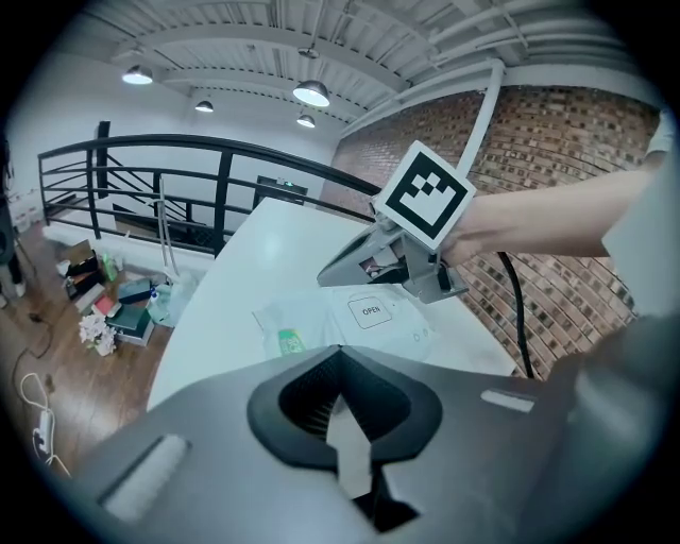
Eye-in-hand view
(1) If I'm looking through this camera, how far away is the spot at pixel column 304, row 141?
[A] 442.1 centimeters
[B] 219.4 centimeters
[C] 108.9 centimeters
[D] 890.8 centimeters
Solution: A
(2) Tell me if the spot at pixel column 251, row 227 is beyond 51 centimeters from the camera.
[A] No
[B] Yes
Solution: A
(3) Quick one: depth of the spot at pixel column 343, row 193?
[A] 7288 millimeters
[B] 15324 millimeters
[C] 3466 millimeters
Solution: C
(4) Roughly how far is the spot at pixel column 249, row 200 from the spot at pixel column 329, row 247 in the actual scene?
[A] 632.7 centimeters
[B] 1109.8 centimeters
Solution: A
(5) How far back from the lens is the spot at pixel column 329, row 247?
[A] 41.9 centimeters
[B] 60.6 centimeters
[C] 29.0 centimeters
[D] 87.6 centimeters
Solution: A
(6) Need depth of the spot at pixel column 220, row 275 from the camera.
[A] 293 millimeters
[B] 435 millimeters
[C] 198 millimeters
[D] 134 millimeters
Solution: C
